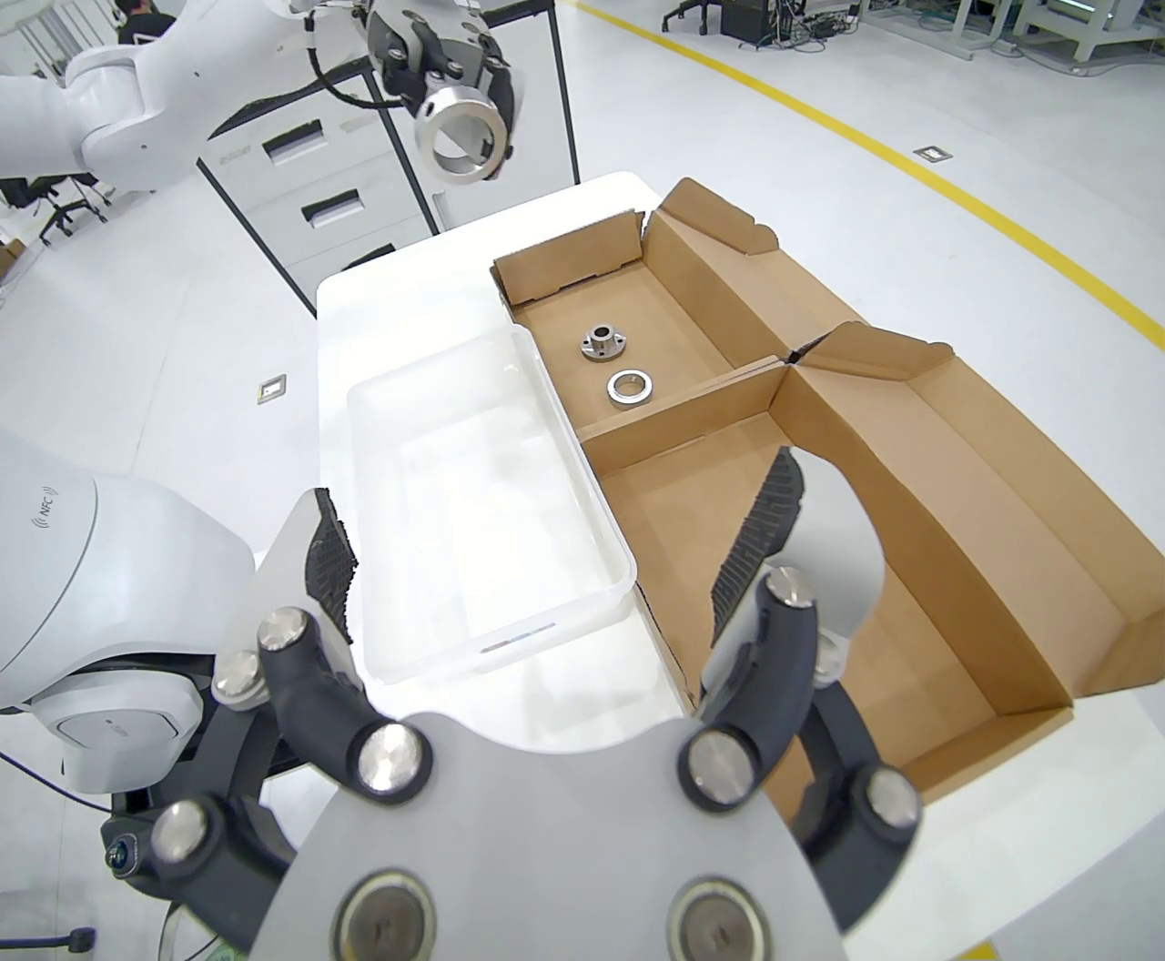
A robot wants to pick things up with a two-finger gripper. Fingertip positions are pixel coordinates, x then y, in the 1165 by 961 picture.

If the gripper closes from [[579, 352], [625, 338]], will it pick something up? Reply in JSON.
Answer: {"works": false, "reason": "slips"}

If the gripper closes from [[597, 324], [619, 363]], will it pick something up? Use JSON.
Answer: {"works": true}

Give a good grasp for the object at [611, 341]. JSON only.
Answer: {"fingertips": [[575, 365], [624, 324]]}

